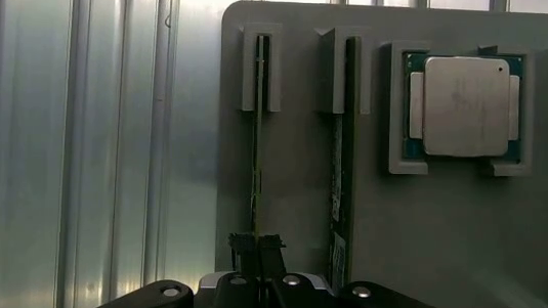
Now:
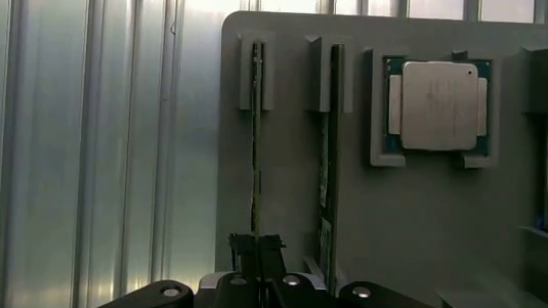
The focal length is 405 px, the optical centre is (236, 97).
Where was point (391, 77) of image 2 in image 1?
[412, 74]
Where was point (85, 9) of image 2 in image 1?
[70, 0]
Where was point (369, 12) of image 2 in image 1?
[385, 2]
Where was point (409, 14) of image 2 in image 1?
[429, 5]
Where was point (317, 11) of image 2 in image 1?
[327, 1]
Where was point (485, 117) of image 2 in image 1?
[516, 119]
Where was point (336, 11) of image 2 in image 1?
[349, 1]
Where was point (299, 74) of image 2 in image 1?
[308, 71]
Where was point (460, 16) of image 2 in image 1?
[486, 7]
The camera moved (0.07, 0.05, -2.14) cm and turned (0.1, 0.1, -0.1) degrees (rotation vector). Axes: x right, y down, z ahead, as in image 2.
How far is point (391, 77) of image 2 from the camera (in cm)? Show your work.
Same point in image 1: (412, 74)
Lens distortion: small
Without the rotation = (412, 74) rotated by (-0.1, -0.1, 0.1) degrees = (411, 75)
Disparity in x = 411 - 391 = 20 px
Pixels from centre = 411 - 236 = 175 px
Depth = (focal length * move right - pixels from centre * move ahead) / disparity = (405 * 0.07 - 175 * (-2.14)) / 20 = (28.35 - (-374.5)) / 20 = 402.85 / 20 = 20.1 cm
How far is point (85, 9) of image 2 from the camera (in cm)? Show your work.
Same point in image 1: (70, 0)
Lens distortion: small
Without the rotation = (70, 0) rotated by (-0.1, -0.1, 0.1) degrees = (69, 0)
Disparity in x = 69 - 85 = -16 px
Pixels from centre = 69 - 236 = -167 px
Depth = (focal length * move right - pixels from centre * move ahead) / disparity = (405 * 0.07 - (-167) * (-2.14)) / (-16) = (28.35 - 357.38) / (-16) = -329.03 / (-16) = 20.6 cm
